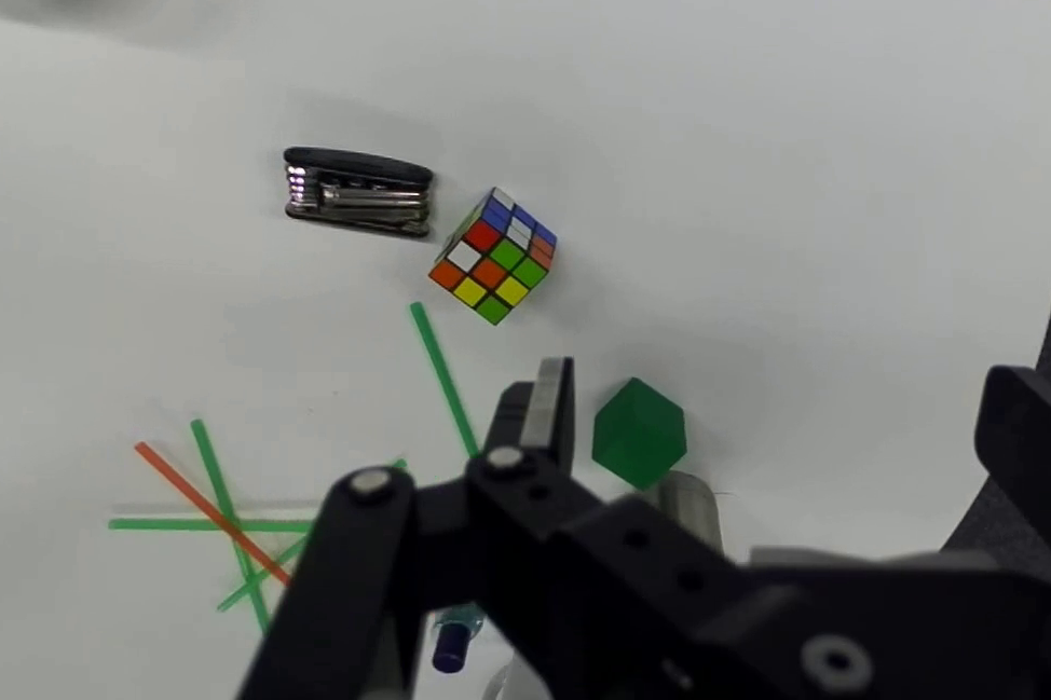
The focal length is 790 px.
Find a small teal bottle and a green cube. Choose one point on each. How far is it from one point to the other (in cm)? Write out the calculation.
Small teal bottle: pixel (459, 636), depth ~ 59.3 cm
Green cube: pixel (641, 428), depth ~ 55.5 cm
Offset in the image plane ~ 21.2 cm
Depth offset = 59.3 - 55.5 = 3.8 cm
Straight-line distance = sqrt(offset in the image plane**2 + depth offset**2) = sqrt(21.2**2 + 3.8**2) = 21.5 cm
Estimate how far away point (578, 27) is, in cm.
46.5
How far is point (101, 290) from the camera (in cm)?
55.4
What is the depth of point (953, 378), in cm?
56.9
